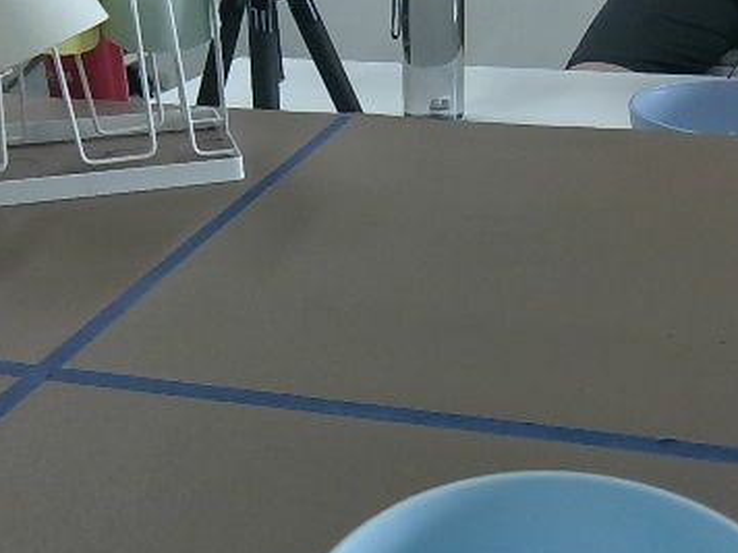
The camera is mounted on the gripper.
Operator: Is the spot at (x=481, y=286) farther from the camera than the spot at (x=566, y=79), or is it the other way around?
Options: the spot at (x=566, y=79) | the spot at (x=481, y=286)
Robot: the spot at (x=566, y=79)
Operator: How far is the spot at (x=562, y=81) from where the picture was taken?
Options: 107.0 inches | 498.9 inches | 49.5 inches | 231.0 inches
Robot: 49.5 inches
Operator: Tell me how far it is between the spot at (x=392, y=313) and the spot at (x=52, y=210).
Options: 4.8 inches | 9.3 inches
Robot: 9.3 inches
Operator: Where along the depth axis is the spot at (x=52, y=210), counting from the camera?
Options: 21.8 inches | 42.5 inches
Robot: 21.8 inches
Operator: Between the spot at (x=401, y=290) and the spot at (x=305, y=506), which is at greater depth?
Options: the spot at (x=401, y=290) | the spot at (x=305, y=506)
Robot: the spot at (x=401, y=290)
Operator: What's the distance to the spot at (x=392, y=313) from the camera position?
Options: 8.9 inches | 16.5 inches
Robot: 16.5 inches
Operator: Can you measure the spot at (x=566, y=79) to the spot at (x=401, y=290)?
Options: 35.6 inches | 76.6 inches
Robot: 35.6 inches
